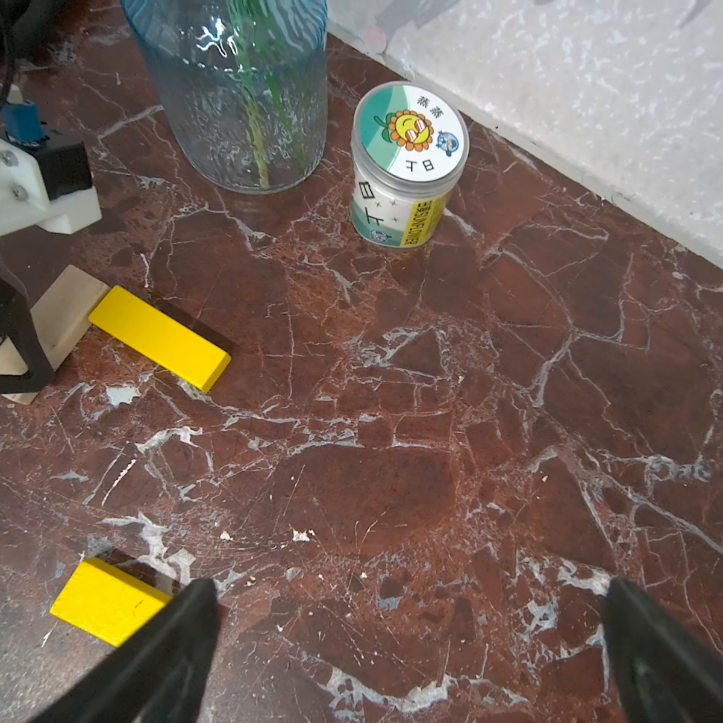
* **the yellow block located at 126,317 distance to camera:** 0.286 m.
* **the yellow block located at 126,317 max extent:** 0.095 m.
